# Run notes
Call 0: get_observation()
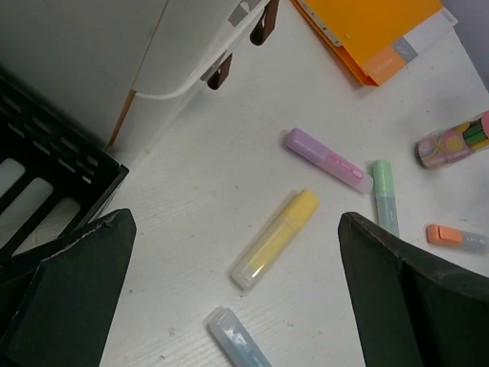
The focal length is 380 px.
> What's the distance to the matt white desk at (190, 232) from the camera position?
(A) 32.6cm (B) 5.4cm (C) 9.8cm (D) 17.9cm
(A)
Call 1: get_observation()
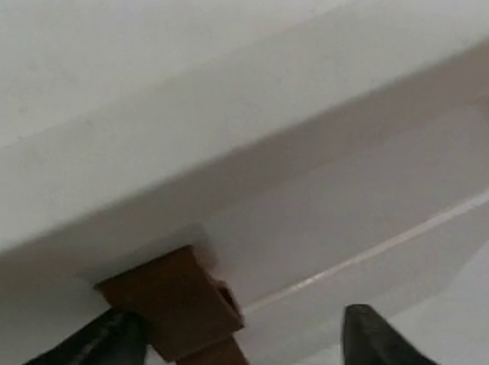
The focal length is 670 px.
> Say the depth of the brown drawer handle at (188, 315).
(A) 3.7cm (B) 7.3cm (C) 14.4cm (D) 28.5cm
(C)
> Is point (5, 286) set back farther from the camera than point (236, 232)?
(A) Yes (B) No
(B)
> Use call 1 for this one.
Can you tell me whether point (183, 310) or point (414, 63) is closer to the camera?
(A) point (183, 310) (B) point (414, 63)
(B)
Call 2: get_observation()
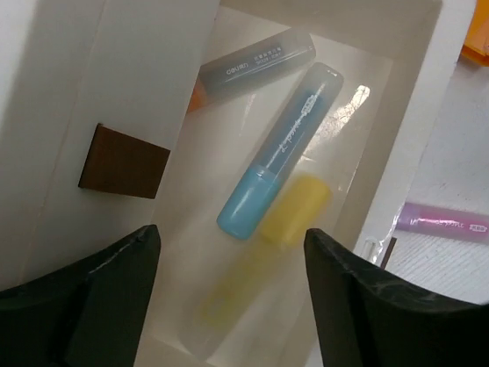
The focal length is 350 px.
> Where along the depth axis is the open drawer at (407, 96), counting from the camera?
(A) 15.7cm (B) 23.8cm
(A)
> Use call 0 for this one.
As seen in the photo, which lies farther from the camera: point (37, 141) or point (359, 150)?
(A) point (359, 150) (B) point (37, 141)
(A)
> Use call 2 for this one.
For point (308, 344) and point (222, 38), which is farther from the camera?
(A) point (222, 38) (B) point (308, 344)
(A)
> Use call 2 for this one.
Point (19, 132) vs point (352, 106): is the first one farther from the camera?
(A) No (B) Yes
(A)
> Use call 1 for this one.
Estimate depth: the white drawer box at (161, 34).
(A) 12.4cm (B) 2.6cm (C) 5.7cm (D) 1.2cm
(A)
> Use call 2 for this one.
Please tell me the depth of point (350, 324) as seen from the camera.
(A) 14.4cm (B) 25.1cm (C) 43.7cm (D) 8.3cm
(D)
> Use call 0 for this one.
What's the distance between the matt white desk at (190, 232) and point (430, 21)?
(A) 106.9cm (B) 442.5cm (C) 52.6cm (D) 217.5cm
(C)
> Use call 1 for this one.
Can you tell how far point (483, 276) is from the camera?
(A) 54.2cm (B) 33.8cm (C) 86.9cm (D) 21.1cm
(B)
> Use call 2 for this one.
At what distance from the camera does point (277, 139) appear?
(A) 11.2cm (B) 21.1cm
(B)
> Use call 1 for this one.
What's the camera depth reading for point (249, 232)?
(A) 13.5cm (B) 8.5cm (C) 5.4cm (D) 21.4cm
(A)
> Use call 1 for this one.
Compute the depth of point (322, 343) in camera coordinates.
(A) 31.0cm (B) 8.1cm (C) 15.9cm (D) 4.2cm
(A)
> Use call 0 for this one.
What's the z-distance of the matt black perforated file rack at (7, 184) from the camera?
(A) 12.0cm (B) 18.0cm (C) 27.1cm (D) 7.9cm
(C)
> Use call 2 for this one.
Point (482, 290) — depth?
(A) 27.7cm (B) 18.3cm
(A)
